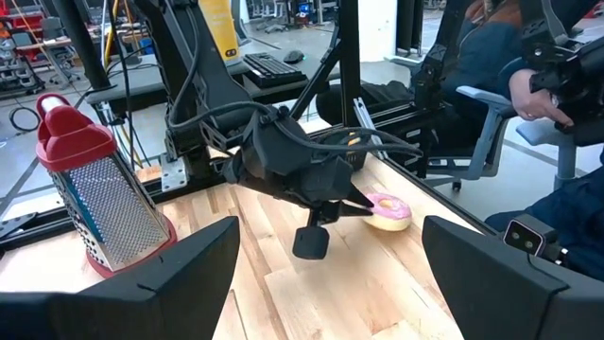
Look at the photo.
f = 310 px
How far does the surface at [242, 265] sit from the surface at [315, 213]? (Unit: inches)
approx. 5.5 inches
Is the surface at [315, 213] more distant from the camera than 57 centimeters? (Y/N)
N
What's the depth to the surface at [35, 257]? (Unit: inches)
approx. 20.2 inches
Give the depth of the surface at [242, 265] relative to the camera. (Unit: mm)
approx. 446 millimeters
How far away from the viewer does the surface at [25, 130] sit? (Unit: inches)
approx. 140.3 inches
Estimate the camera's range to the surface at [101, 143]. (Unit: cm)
approx. 37.6 centimeters
